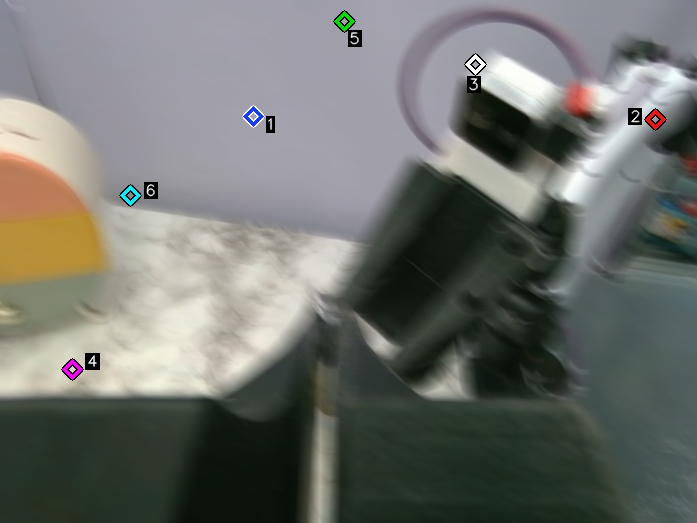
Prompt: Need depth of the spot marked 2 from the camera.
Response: 37.4 centimeters

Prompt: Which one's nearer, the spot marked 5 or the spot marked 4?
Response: the spot marked 4

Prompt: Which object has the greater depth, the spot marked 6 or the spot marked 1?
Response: the spot marked 6

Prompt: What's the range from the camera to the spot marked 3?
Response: 64.7 centimeters

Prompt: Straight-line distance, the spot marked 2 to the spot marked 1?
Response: 57.5 centimeters

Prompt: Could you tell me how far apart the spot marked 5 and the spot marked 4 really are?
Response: 59.8 centimeters

